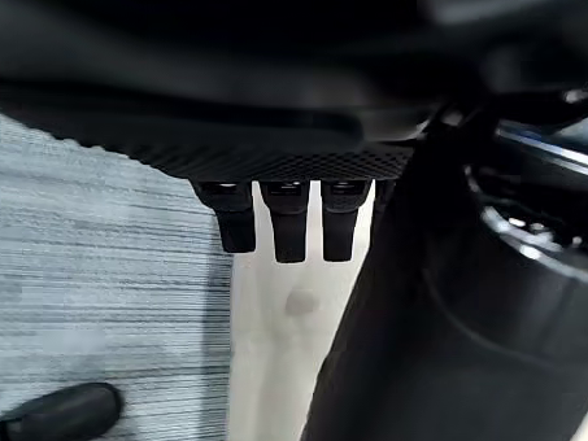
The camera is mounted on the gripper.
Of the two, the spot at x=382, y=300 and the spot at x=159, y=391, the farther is the spot at x=159, y=391.
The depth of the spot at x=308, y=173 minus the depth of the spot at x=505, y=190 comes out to 3 centimeters.
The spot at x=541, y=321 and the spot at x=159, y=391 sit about 66 centimeters from each other.
